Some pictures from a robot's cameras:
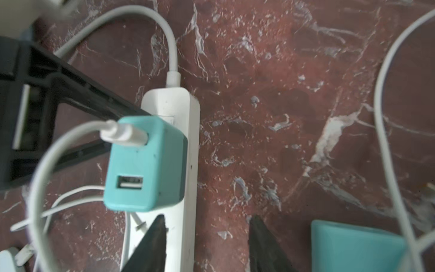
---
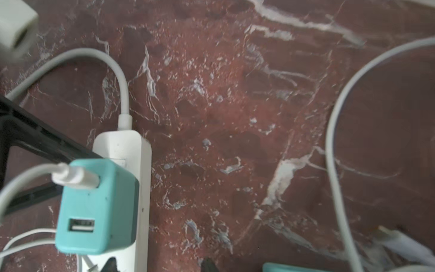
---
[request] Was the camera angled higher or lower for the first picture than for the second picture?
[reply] lower
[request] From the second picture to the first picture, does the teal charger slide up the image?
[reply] yes
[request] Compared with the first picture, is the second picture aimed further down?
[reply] no
